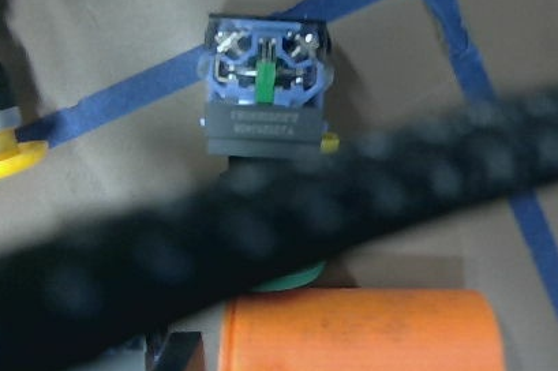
How would you describe where the orange plastic cylinder at (326, 366) is, relative to the fingers, on all three gripper axes in millimetres?
Left 17mm; down 18mm; forward 22mm

